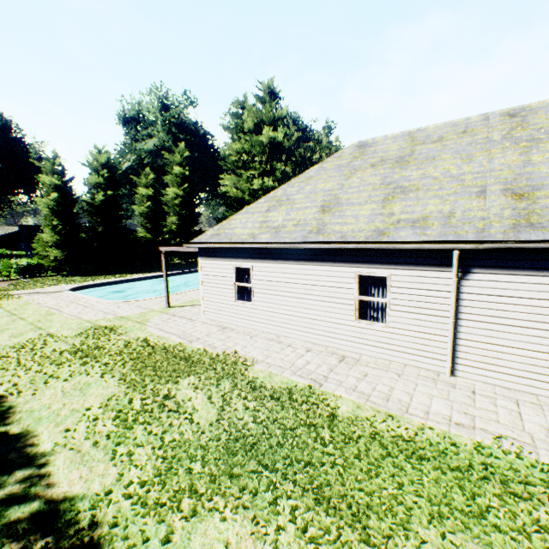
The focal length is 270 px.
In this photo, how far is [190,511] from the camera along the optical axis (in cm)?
371

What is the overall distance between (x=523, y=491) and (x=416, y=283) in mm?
4421

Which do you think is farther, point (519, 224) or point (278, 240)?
point (278, 240)

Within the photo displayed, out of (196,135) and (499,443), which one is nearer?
(499,443)

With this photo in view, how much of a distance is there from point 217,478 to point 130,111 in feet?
195

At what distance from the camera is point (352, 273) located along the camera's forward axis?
8.27m

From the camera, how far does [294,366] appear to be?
7.73 meters

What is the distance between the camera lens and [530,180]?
684 centimetres

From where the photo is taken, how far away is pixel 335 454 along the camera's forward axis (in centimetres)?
461

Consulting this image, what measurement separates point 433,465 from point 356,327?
4303 millimetres

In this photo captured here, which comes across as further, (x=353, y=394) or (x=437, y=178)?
(x=437, y=178)

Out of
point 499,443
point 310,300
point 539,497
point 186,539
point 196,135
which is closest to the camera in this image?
point 186,539

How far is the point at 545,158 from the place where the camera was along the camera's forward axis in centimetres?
718

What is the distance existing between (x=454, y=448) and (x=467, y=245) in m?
4.11

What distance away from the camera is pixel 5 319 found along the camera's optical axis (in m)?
13.1

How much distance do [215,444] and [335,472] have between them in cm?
206

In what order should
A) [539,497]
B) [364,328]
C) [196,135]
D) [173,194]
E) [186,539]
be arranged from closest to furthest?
[186,539], [539,497], [364,328], [173,194], [196,135]

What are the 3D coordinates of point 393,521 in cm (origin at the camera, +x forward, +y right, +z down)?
(353, 153, 317)

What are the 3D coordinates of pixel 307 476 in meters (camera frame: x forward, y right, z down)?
(4.18, 0.50, 3.07)

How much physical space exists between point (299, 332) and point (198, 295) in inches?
386

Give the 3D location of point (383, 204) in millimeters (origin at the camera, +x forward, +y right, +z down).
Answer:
(8500, 3387, -2165)

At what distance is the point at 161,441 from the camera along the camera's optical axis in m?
5.00

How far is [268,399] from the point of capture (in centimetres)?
610
